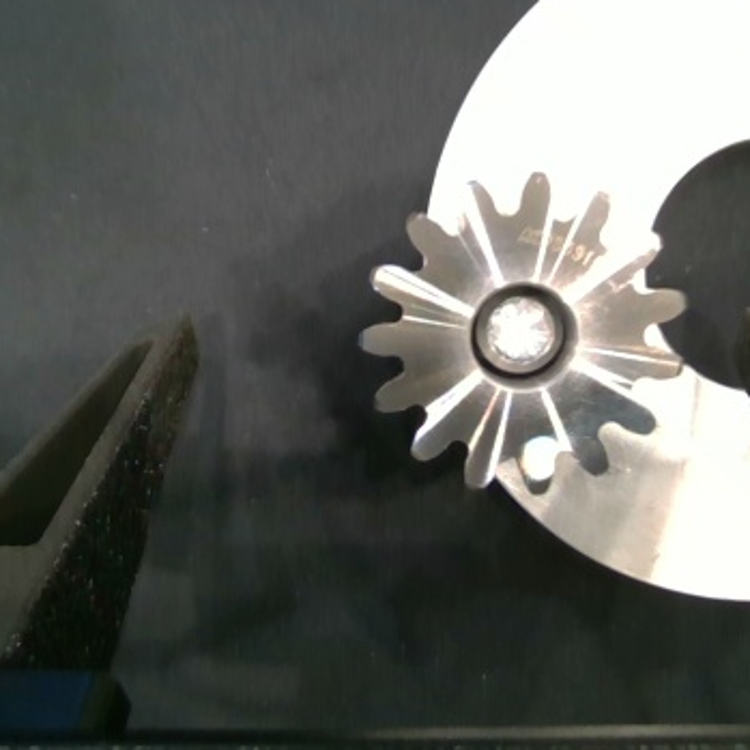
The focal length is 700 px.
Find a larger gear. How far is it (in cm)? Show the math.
Location: (523, 349)
Edge pixels: (403, 360), (677, 294)
Apparent size = sqrt((677 - 403)^2 + (360 - 294)^2) = 282 px
Physical size: about 4.3 cm
Distance = focal length * physical size / apparent size = 700 * 4.3 / 282 = 10.7 cm
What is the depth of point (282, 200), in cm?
14.5
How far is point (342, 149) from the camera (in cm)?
14.3
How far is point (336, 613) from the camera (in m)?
0.15
